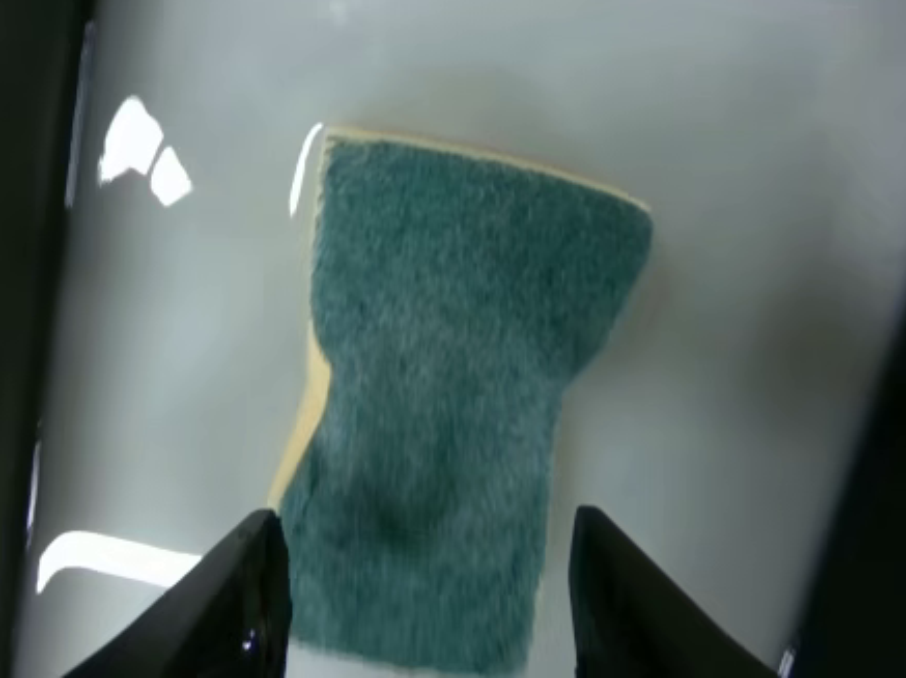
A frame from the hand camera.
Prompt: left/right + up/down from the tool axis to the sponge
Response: right: 0.4 inches and up: 1.3 inches

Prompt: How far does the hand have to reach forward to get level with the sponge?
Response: approx. 1.1 inches

